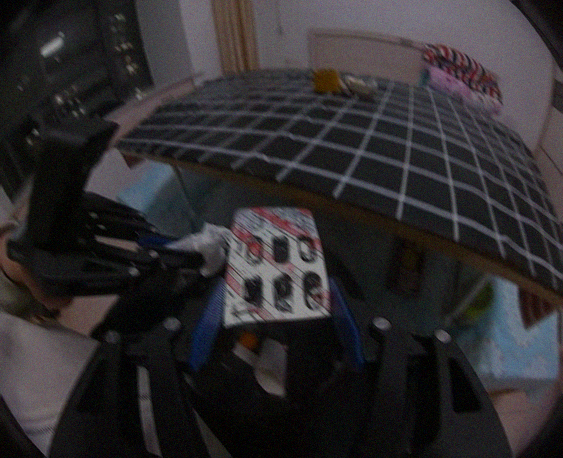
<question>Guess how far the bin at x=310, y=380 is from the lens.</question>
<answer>203 millimeters</answer>
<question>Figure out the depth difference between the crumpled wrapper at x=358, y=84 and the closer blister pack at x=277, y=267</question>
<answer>168 millimeters</answer>
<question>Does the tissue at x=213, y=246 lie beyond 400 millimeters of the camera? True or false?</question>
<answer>false</answer>
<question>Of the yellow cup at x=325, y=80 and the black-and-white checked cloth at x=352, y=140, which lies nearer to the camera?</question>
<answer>the black-and-white checked cloth</answer>
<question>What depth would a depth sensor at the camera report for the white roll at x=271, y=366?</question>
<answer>265 millimeters</answer>
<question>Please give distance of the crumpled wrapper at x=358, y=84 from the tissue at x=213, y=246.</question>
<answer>349 millimeters</answer>
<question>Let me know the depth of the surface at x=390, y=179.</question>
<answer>163 millimeters</answer>
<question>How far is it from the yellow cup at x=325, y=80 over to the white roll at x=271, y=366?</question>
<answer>469 millimeters</answer>
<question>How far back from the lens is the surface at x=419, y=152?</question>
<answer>188 millimeters</answer>
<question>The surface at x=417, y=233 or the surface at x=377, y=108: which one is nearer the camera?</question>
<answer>the surface at x=417, y=233</answer>
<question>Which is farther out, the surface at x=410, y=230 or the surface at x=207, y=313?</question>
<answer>the surface at x=410, y=230</answer>
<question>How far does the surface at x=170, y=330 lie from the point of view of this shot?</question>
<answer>69 millimeters</answer>
